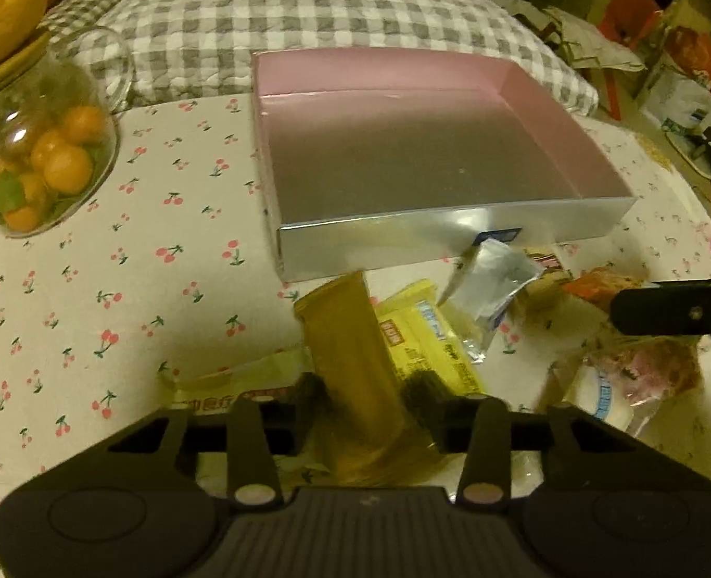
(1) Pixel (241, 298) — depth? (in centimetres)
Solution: The distance from the camera to pixel (241, 298) is 20.2 cm.
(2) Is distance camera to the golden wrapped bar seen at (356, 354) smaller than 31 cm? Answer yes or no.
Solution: Yes
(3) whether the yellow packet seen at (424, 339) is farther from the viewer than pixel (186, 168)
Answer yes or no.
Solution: No
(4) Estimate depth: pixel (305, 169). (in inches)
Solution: The depth of pixel (305, 169) is 10.0 in.
